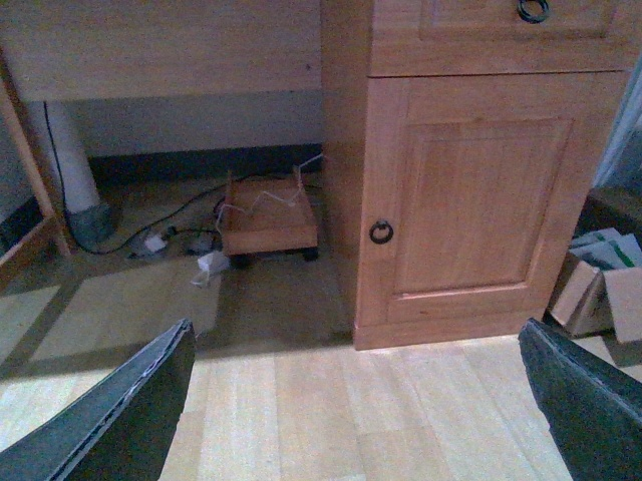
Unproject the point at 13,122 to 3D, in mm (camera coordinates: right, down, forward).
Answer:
(-771, -308, 991)

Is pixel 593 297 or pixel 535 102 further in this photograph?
pixel 593 297

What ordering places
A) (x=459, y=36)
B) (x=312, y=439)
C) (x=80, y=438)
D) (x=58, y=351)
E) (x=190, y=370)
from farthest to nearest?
(x=58, y=351) > (x=312, y=439) > (x=459, y=36) > (x=190, y=370) > (x=80, y=438)

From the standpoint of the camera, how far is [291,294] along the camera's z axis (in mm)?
997

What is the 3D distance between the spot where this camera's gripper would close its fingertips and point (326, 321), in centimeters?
82.7

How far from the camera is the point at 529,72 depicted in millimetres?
568

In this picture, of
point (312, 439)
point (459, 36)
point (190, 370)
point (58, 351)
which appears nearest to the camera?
point (190, 370)

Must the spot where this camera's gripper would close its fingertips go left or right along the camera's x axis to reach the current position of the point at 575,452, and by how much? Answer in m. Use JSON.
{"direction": "right", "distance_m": 0.044}

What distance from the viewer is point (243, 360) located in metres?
0.818

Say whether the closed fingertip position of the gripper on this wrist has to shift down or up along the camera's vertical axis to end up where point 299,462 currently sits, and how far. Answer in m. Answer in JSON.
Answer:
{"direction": "down", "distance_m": 0.321}

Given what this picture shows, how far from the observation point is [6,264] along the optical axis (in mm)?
1039

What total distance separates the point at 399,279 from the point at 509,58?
38.7cm

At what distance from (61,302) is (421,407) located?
0.888 m

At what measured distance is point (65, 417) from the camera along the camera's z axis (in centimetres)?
6.8

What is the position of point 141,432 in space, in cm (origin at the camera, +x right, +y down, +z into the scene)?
(-3.5, 3.6, 7.6)

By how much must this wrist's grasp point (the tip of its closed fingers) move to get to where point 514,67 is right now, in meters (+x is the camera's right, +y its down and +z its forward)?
(0.265, -0.275, 0.461)

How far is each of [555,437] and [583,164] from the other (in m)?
0.708

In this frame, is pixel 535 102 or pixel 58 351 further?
pixel 58 351

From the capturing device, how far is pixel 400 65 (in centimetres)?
54.7

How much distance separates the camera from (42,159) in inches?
42.49

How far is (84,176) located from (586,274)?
4.363 feet

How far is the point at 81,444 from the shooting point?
0.062 m

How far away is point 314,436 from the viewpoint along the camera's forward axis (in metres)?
0.666

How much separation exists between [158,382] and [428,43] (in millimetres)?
573

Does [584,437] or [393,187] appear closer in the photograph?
[584,437]

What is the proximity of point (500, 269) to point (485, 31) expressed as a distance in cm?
41.0

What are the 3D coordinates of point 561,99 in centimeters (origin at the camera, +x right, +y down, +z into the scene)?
(36.0, -21.9, 59.4)
